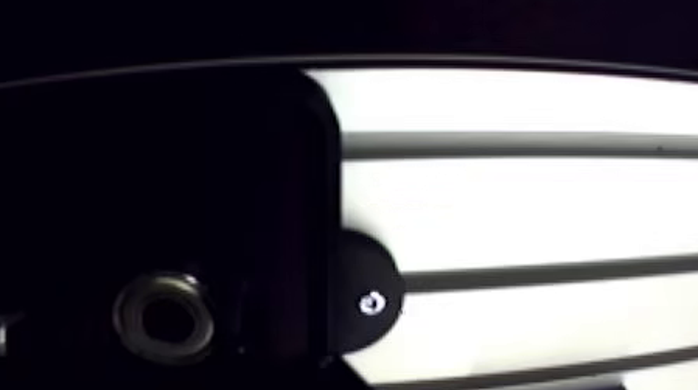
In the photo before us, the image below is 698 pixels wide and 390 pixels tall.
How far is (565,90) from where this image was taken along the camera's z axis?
0.600 ft

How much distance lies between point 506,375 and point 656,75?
0.133 m

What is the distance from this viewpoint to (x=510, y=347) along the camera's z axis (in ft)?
0.729

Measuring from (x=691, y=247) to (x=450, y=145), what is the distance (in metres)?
0.118

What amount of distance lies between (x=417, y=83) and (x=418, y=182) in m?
0.032

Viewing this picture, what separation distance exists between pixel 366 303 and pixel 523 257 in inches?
2.36

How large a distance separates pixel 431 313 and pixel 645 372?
0.118 m

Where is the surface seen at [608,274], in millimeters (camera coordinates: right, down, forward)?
(102, 29, 216)

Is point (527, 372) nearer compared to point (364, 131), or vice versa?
point (364, 131)

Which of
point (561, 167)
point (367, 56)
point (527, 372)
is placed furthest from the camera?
point (527, 372)

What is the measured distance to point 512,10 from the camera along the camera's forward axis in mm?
172

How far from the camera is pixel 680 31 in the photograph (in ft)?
0.590

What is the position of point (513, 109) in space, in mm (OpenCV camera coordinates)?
(53, -27, 183)

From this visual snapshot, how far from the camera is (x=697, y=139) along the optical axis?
19.7 cm

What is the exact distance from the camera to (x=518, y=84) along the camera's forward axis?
180 mm

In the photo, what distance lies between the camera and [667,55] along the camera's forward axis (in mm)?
183

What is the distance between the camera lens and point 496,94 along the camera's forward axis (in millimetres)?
181

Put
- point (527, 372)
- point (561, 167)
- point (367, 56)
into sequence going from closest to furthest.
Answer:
point (367, 56) → point (561, 167) → point (527, 372)

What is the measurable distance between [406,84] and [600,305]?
120 mm

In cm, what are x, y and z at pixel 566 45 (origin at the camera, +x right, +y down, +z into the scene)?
(7.0, -4.8, 17.8)

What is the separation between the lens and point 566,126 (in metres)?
0.188

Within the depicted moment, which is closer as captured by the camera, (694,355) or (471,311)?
(471,311)

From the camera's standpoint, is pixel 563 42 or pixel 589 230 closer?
pixel 563 42
